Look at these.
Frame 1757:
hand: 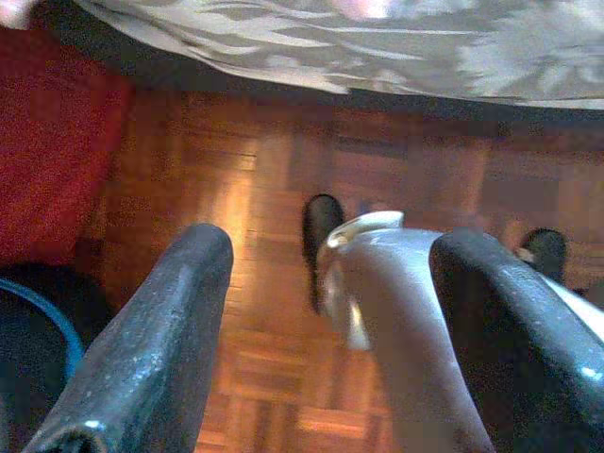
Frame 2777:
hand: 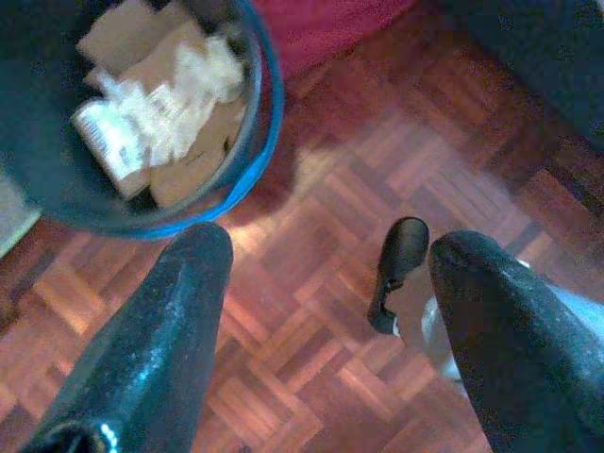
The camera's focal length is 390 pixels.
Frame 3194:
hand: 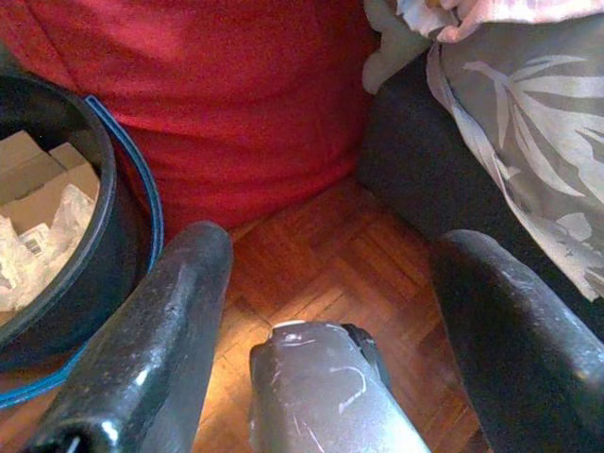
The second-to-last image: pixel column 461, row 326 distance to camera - 0.09 meters
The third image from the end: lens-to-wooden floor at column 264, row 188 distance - 0.64 meters
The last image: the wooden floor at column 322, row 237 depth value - 0.61 meters
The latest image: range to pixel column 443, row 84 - 0.40 meters
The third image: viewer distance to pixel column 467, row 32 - 0.28 meters
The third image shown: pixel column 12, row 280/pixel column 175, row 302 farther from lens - Pixel column 12, row 280
